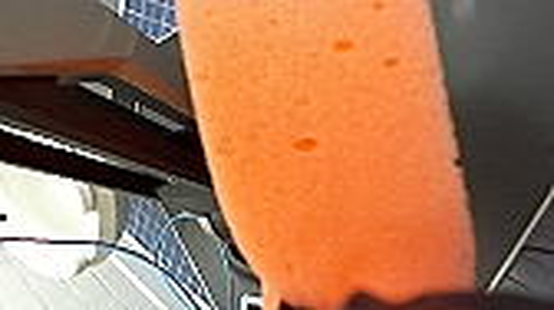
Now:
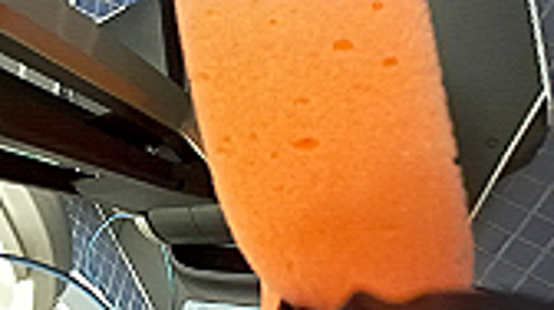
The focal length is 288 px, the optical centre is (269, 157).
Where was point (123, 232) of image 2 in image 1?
[186, 229]
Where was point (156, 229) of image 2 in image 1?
[218, 229]
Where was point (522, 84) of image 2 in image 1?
out of view
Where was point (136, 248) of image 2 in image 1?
[197, 244]
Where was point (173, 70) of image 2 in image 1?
hidden
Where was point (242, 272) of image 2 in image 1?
hidden
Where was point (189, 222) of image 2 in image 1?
hidden
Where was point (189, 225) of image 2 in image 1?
hidden
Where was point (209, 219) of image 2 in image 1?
hidden
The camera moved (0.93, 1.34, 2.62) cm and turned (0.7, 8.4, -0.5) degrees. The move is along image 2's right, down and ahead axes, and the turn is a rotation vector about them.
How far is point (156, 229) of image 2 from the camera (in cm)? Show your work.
Match in image 1: (218, 229)
Lens distortion: small
With the camera's turn undone = (218, 229) rotated by (-0.7, -8.4, 0.5) degrees = (172, 235)
Disparity in x = 172 - 156 = 16 px
Pixels from centre = 172 - 269 = -97 px
Depth = (focal length · move right - pixels from centre · move ahead) / disparity = (288 · 0.93 - (-97) · 2.62) / 16 = (267.84 - (-254.14)) / 16 = 521.98 / 16 = 32.6 cm
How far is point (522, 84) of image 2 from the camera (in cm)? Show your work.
Match in image 1: out of view, so can't triangulate
Depth ≈ 25.6 cm
